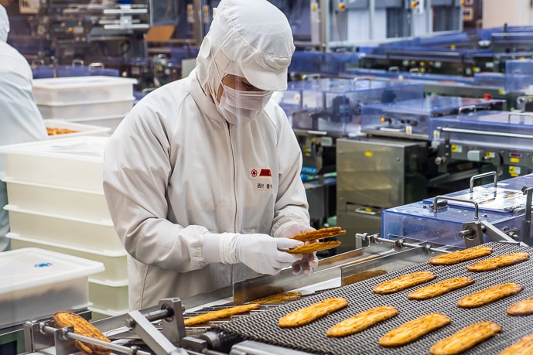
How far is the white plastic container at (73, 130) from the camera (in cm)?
446.5
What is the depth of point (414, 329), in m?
1.571
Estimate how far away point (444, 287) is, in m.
1.845
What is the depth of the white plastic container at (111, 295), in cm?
338.5
